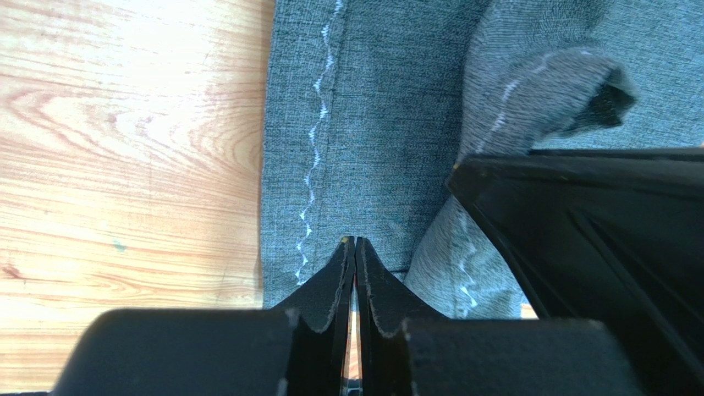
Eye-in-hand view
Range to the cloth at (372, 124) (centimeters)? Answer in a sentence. From the viewpoint of this photo, the cloth at (372, 124) is 16.5cm away.
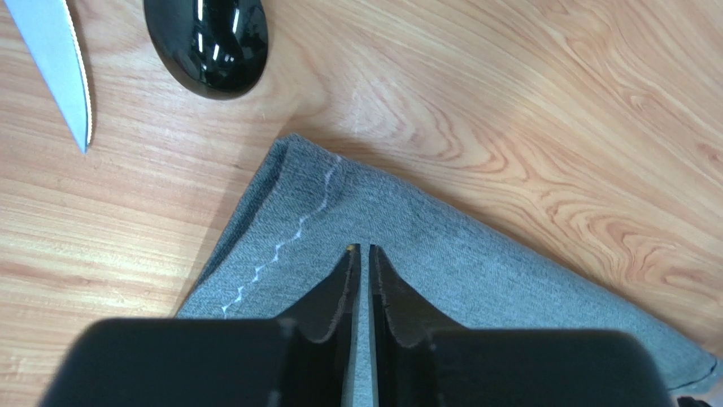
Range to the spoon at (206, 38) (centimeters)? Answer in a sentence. From the viewpoint of this photo, the spoon at (206, 38) is 12.3cm away.
